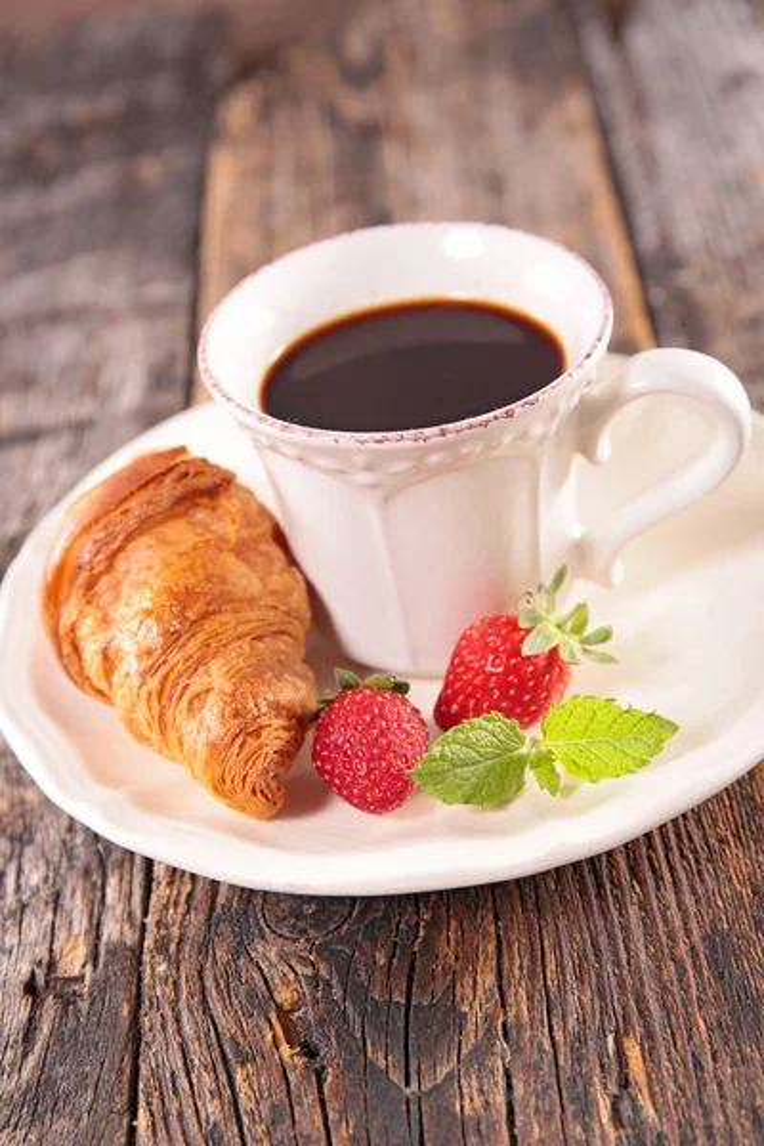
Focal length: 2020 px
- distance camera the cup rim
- I'd estimate 396 mm.
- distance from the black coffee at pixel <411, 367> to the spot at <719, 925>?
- ~136 mm
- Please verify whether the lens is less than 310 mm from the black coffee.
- Nope.
